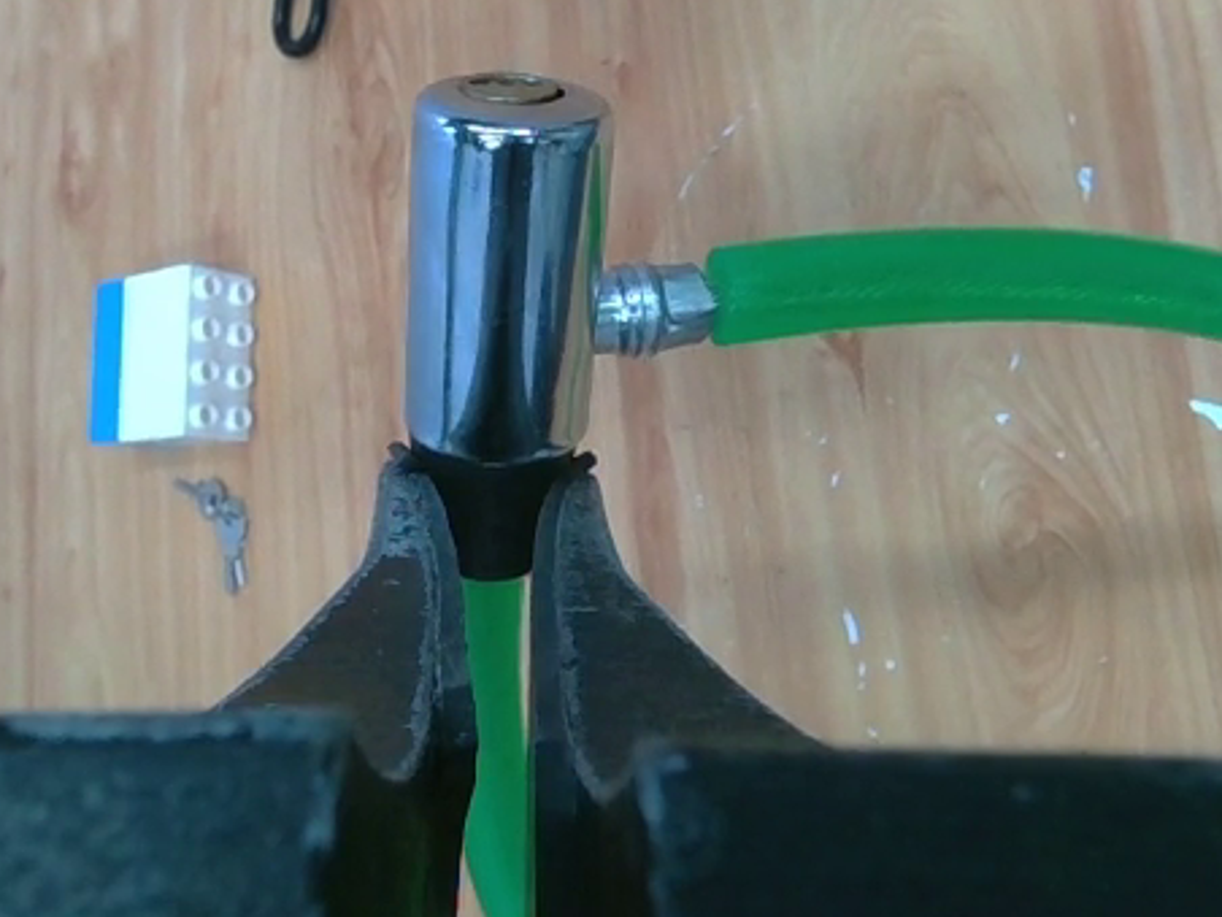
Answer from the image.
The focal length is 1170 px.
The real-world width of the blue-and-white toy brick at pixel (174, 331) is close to 6.3 cm.
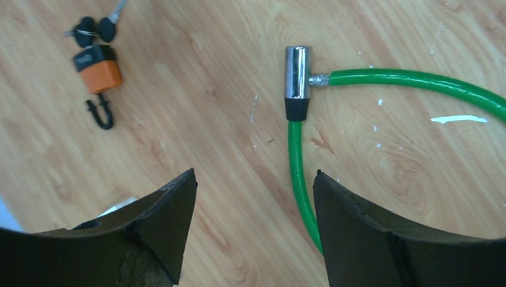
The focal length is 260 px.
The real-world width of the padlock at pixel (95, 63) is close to 4.1 cm.
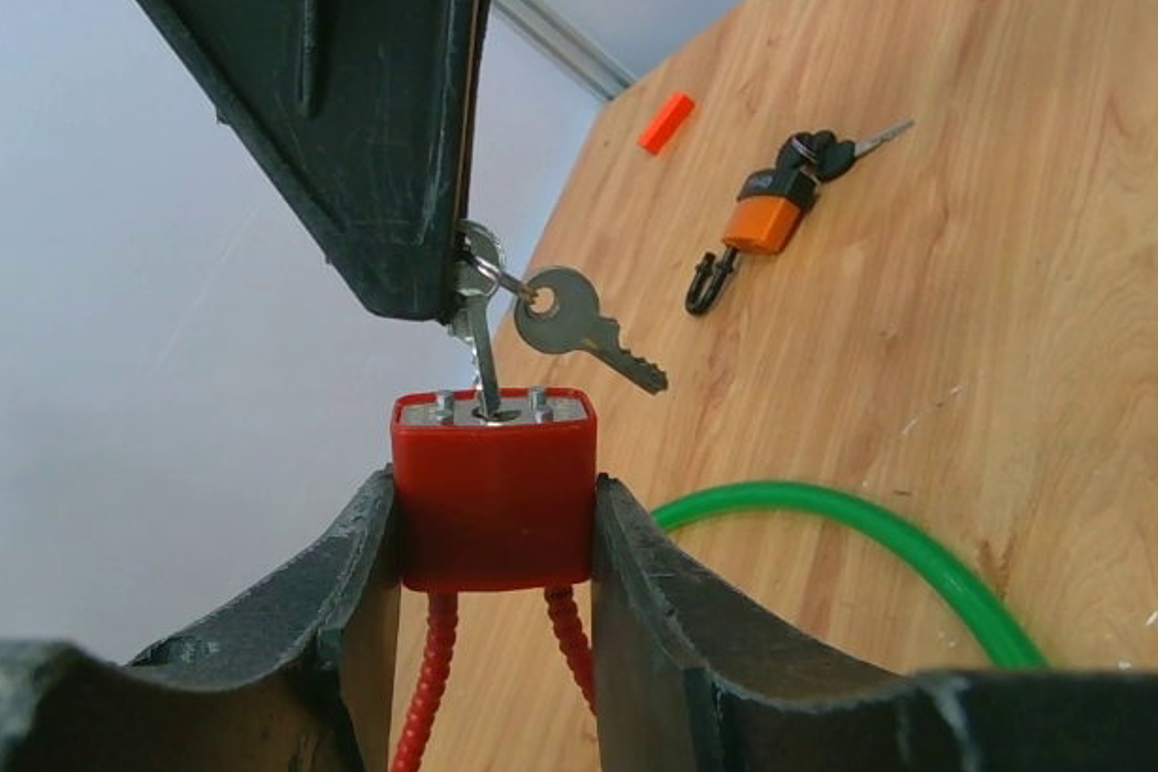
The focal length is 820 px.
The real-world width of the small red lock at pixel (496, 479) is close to 3.2 cm.
